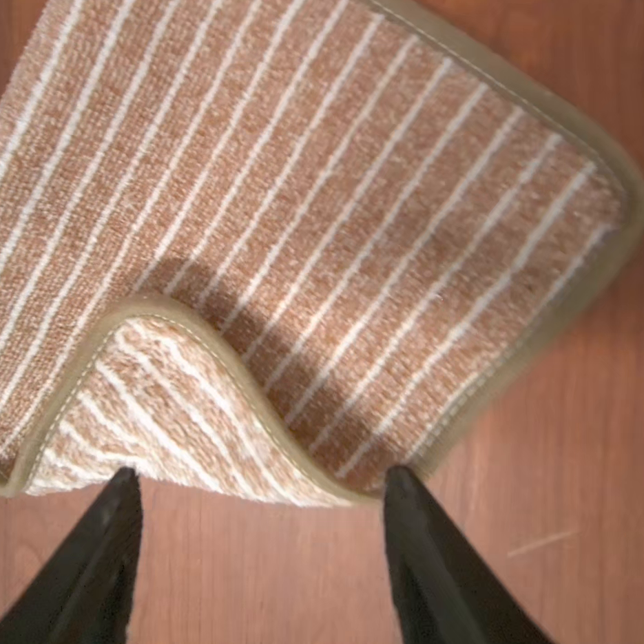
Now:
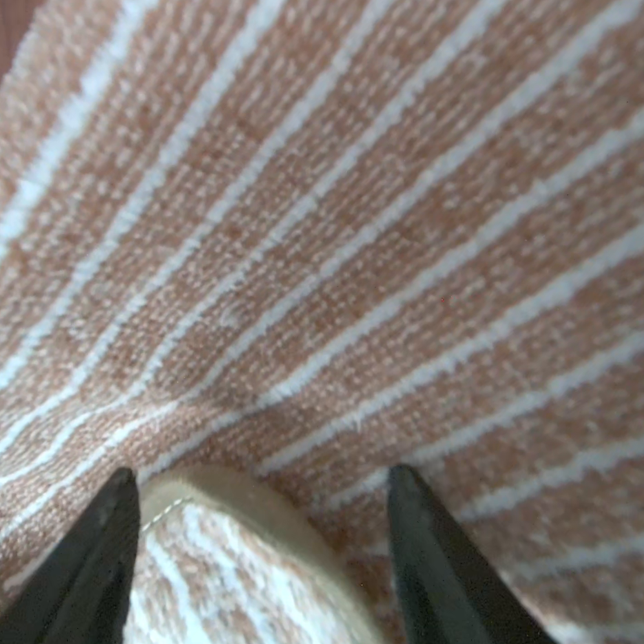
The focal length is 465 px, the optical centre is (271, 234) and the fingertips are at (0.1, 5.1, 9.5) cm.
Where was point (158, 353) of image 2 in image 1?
[93, 233]
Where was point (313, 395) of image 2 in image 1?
[181, 238]
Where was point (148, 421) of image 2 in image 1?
[96, 300]
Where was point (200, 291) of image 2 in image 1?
[110, 188]
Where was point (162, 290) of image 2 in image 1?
[89, 186]
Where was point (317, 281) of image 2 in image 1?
[170, 173]
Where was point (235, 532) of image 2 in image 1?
[142, 325]
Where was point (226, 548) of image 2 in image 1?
[142, 347]
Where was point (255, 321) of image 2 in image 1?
[144, 204]
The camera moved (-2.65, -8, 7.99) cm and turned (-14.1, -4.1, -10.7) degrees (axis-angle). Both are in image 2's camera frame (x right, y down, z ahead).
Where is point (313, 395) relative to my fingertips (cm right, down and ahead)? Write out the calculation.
In image 1: (181, 238)
Lens distortion: small
With the camera's turn undone = (181, 238) rotated by (14.1, 4.1, 10.7) degrees = (224, 108)
Shift in y = 108 - 395 = -287 px
Pixels from centre = 108 - 234 = -126 px
Depth = (focal length * move down - pixels from centre * move ahead) / shift = (465 * (-8) - (-126) * 7.99) / (-287) = (-3720 - (-1006.74)) / (-287) = -2713.26 / (-287) = 9.5 cm
Right of the camera ~ 0.9 cm
Down from the camera ~ 3.1 cm
From the fingertips = (right, down, depth) - fingertips = (0.9, 3.1, 9.5) - (0.1, 5.1, 9.5) = (0.8, -2.0, 0.0) cm
If I closed now, would that point be between the fingertips? no
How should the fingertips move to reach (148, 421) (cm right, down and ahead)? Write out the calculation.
In image 1: (96, 300)
Lens distortion: small
With the camera's turn undone = (96, 300) rotated by (14.1, 4.1, 10.7) degrees = (134, 155)
Shift in y = 155 - 421 = -266 px
Pixels from centre = 155 - 234 = -79 px
Depth = (focal length * move down - pixels from centre * move ahead) / shift = (465 * (-8) - (-79) * 7.99) / (-266) = (-3720 - (-631.21)) / (-266) = -3088.79 / (-266) = 11.6 cm
Right of the camera ~ -3.1 cm
Down from the camera ~ 4.4 cm
From the fingertips = (right, down, depth) - fingertips = (-3.1, 4.4, 11.6) - (0.1, 5.1, 9.5) = (-3.2, -0.7, 2.1) cm
If I closed now, would that point be between the fingertips? no
